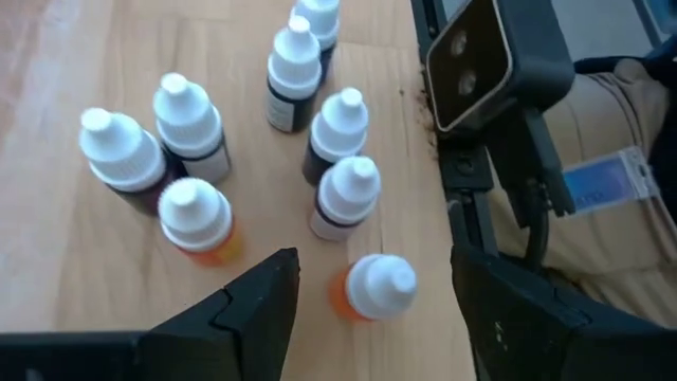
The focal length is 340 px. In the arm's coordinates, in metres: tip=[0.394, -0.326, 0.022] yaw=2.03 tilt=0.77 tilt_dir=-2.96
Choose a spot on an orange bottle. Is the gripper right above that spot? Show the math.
Orange bottle: at (372, 289)
Where the gripper would land: (354, 265)
Offset right in the picture ≈ -0.008 m, ignoring height (the point only appears right of the landing spot because of the viewpoint)
Offset up in the picture ≈ -0.013 m
Picture right, in the arm's axes = (cos(yaw), sin(yaw)) = (cos(2.03), sin(2.03)) = (-0.443, 0.896)
Picture up, in the arm's axes = (-sin(yaw), cos(yaw)) = (-0.896, -0.443)
Move = offset right * picture right + offset up * picture up = -0.008 * (-0.443, 0.896) + (-0.013) * (-0.896, -0.443) = (0.015, -0.001) m
Goal = tip + move = (0.394, -0.326) + (0.015, -0.001) = (0.409, -0.327) m
Distance to move = sqrt(0.015^2 + (-0.001)^2) = 0.015 m
Lined up (within 0.02 m)? 0.015 < 0.02, so yes
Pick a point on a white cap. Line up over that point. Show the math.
White cap: at (121, 148)
Where the gripper would land: (354, 265)
Offset right in the picture ≈ -0.071 m
Offset up in the picture ≈ 0.019 m
Picture right, in the arm's axes = (cos(yaw), sin(yaw)) = (cos(2.03), sin(2.03)) = (-0.443, 0.896)
Picture up, in the arm's axes = (-sin(yaw), cos(yaw)) = (-0.896, -0.443)
Move = offset right * picture right + offset up * picture up = -0.071 * (-0.443, 0.896) + 0.019 * (-0.896, -0.443) = (0.014, -0.072) m
Goal = tip + move = (0.394, -0.326) + (0.014, -0.072) = (0.408, -0.398) m
Distance to move = sqrt(0.014^2 + (-0.072)^2) = 0.073 m
Lined up to begin with (within 0.02 m)? 0.073 >= 0.02, so no
